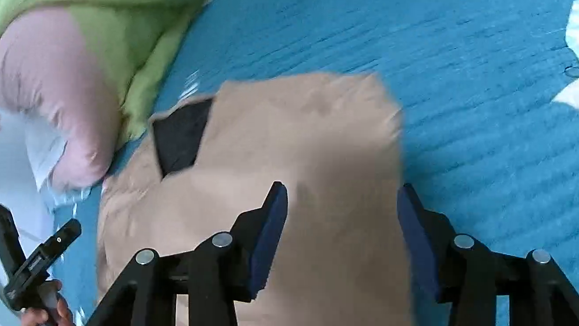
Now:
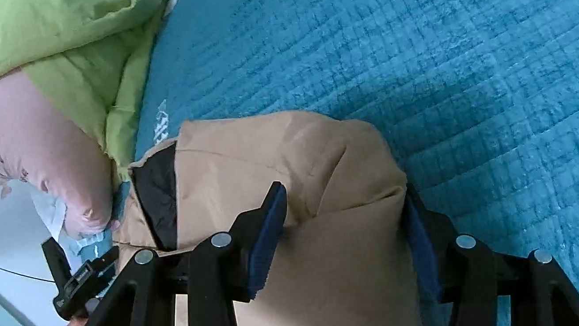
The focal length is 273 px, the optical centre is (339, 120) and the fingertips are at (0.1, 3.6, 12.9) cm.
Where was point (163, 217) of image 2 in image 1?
[181, 157]
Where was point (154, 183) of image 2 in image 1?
[179, 129]
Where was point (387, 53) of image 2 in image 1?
[396, 48]
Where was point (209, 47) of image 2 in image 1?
[250, 33]
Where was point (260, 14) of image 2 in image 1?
[302, 15]
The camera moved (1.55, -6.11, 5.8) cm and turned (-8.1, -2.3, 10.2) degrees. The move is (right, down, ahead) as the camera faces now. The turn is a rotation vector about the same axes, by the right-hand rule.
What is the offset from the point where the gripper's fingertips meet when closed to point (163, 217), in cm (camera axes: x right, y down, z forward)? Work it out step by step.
In image 1: (181, 157)
Lens distortion: too large to triangulate
Estimated depth ≈ 21.3 cm
Right of the camera ≈ -17.2 cm
Down from the camera ≈ 9.5 cm
Offset = (right, down, depth) − fingertips = (-17.2, 9.5, 21.3) − (0.1, 3.6, 12.9) = (-17.3, 5.9, 8.4) cm
Would closing now pinch that exact spot? no
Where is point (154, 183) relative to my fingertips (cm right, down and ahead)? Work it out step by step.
In image 1: (179, 129)
Lens distortion: too large to triangulate
Estimated depth ≈ 22.6 cm
Right of the camera ≈ -19.0 cm
Down from the camera ≈ 6.4 cm
Offset = (right, down, depth) − fingertips = (-19.0, 6.4, 22.6) − (0.1, 3.6, 12.9) = (-19.1, 2.8, 9.7) cm
Would closing now pinch that exact spot? no
